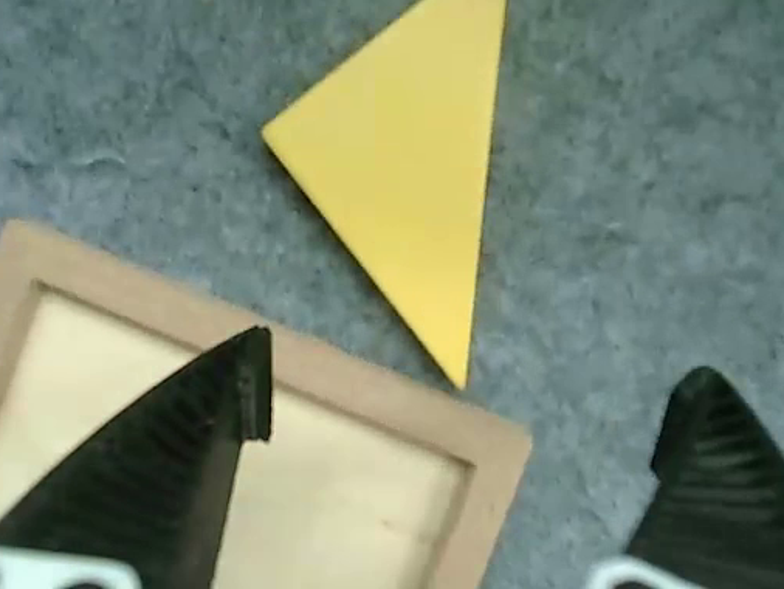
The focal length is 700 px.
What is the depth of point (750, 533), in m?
0.079
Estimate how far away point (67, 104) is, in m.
0.163
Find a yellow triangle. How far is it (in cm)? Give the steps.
Pixel: (385, 143)
Edge pixels: (264, 135), (486, 159)
Apparent size = √((486 − 264)² + (159 − 135)²) = 223 px
Real size ≈ 4.9 cm
Depth = focal length × real size / apparent size = 700 × 4.9 / 223 = 15.4 cm
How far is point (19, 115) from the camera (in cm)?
16.3
